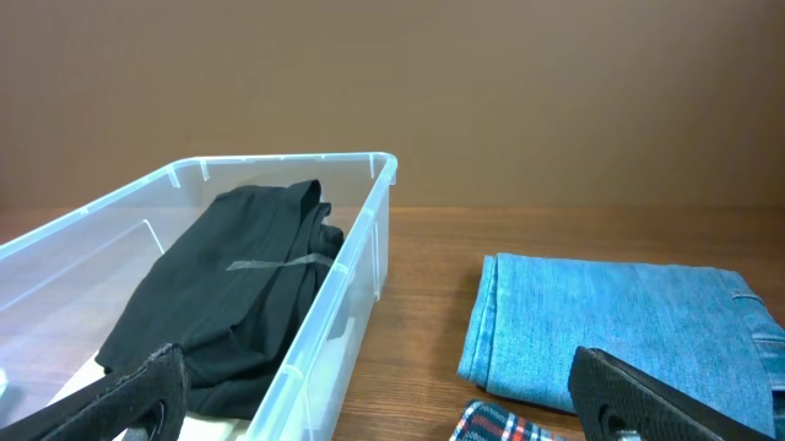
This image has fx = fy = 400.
Input: Reading the photo left to right like a line of English text, do you come to the container located at <75, 265> after or before the photo's centre?
Output: before
Input: Should a planner that only sees the right half of the picture be able to grasp the denim located at <677, 317>?
Output: yes
